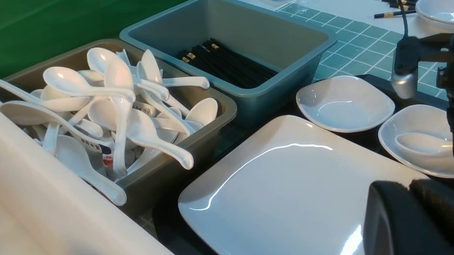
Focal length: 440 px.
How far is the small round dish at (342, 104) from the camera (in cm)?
62.3
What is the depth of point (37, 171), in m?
0.40
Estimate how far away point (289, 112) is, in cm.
65.4
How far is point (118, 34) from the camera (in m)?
0.75
